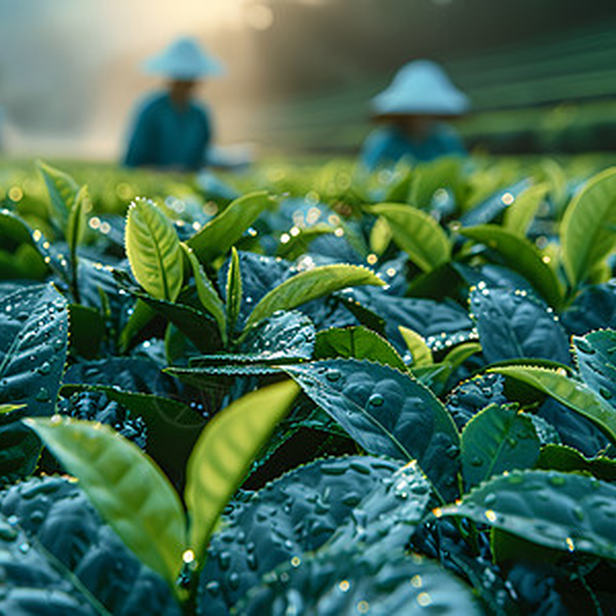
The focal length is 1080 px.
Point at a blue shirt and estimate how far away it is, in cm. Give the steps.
Location: (407, 148)
Edges: (360, 152), (460, 140)
Size in pixels = √((460 - 360)² + (152 - 140)²) = 101 px
True size ≈ 45.8 cm
Distance from the camera = focal length · true size / size in pixels = 1080 · 45.8 / 101 = 489.7 cm
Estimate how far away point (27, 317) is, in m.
1.99
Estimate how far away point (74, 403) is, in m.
1.98
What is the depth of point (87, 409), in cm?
197.5
